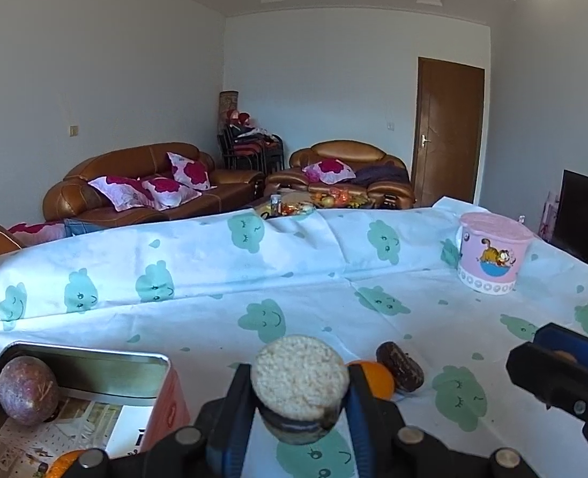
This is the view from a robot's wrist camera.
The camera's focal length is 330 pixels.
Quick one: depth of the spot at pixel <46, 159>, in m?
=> 1.92
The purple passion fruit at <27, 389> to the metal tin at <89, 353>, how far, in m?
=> 0.05
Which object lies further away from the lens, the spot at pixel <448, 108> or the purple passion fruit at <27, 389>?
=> spot at pixel <448, 108>
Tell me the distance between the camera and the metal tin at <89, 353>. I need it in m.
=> 0.18
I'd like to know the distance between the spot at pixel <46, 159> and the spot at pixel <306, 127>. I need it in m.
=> 3.08
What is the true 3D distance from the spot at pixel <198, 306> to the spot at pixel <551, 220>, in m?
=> 2.23
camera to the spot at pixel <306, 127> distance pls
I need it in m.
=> 4.13
